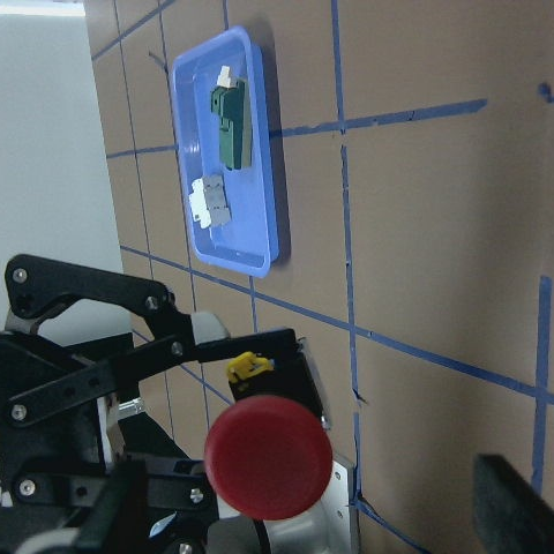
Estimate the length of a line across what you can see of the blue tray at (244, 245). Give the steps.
Physical size ≈ 33.1 cm
Edge pixels: (213, 38), (233, 269)
Apparent size = √((233 − 213)² + (269 − 38)²) = 232 px
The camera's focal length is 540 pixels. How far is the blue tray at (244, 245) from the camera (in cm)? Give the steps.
Distance = focal length × physical size / apparent size = 540 × 33.1 / 232 = 77.0 cm
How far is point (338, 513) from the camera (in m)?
0.730
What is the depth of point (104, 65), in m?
1.246
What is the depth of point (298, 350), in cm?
20.0
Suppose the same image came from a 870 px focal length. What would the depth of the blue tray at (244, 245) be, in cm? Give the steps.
Distance = focal length × physical size / apparent size = 870 × 33.1 / 232 = 124.1 cm
